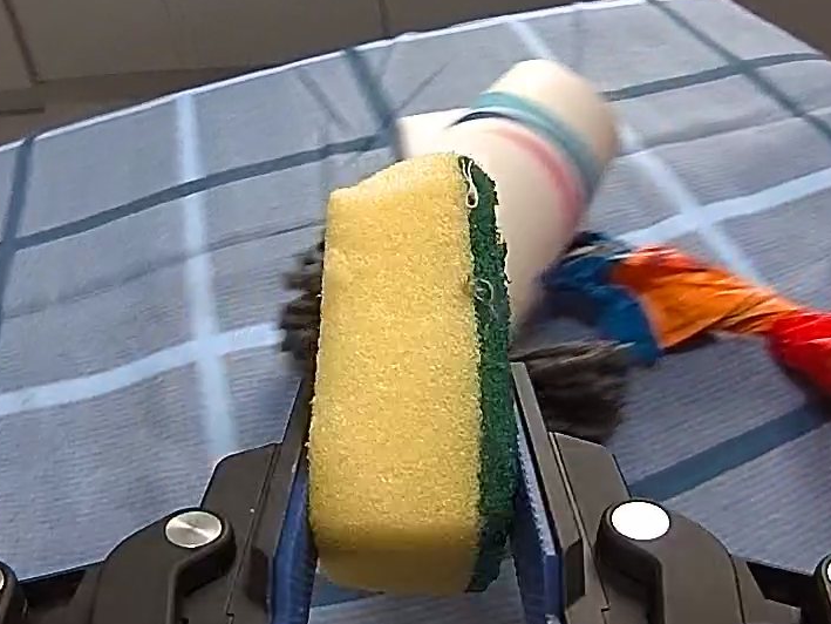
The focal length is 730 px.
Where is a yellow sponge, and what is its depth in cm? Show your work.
Location: (410, 412)
Edge pixels: (314, 374), (508, 374)
Apparent span = 508 − 314 = 194 px
Real span ≈ 2.8 cm
Depth = focal length × real span ÷ apparent span = 730 × 2.8 ÷ 194 = 10.5 cm
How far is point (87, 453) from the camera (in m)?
0.234
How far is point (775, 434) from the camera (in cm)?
21.2
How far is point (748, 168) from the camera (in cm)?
31.8
